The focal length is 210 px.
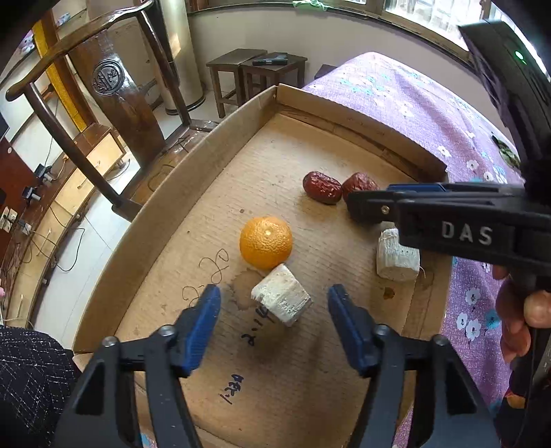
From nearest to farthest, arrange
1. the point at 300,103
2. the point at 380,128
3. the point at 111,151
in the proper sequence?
the point at 380,128 → the point at 300,103 → the point at 111,151

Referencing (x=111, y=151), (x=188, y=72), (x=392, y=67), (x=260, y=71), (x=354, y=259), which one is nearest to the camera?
(x=354, y=259)

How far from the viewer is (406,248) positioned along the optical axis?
0.13 m

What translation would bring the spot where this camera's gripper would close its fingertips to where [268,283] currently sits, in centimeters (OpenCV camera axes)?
(-0.3, -0.7, -1.6)

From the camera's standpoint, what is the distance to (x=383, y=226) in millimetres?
163

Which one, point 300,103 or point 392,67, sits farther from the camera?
point 392,67

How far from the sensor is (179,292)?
134 mm

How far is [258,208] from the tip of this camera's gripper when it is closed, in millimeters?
64

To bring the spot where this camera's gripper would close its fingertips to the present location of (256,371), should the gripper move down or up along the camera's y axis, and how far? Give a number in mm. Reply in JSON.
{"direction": "down", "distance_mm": 56}

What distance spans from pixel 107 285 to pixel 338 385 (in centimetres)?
16.8

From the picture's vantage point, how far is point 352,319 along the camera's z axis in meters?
0.08

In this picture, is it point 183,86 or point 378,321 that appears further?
point 183,86

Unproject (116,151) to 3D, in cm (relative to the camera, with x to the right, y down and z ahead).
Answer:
(-111.5, -56.7, 110.1)

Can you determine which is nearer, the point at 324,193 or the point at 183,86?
the point at 324,193

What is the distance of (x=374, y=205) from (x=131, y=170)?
1.59 m

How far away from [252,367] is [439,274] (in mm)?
156

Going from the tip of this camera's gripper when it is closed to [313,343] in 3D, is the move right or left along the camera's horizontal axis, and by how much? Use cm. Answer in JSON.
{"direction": "right", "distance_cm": 2.6}

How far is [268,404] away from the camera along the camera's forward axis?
0.11 metres

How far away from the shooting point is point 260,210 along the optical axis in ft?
0.53

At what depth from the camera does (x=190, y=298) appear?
0.13 meters

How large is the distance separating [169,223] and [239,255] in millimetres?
58

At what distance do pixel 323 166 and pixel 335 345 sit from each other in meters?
0.15

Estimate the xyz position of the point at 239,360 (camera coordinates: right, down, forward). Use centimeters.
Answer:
(-2.3, 8.3, 11.8)

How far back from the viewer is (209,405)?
0.338 feet

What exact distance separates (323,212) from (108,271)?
16.2cm

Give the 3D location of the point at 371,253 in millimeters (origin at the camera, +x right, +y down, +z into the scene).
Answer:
(75, 16, 153)

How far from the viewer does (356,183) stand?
155mm
